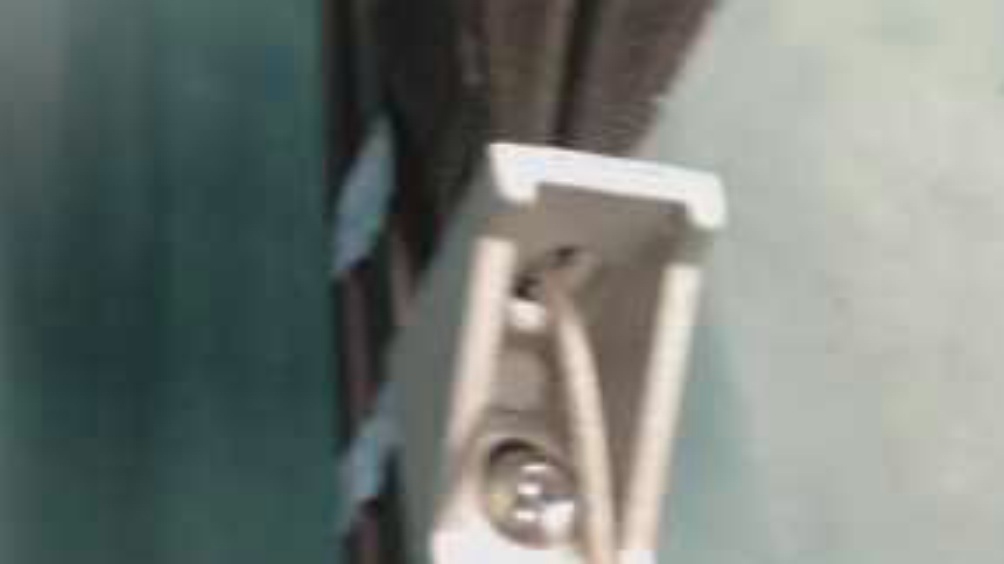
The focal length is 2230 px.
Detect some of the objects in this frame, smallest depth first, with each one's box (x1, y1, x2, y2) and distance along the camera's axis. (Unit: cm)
- white paper piece: [339, 385, 399, 532], 19.9 cm
- white paper piece: [332, 119, 395, 280], 21.1 cm

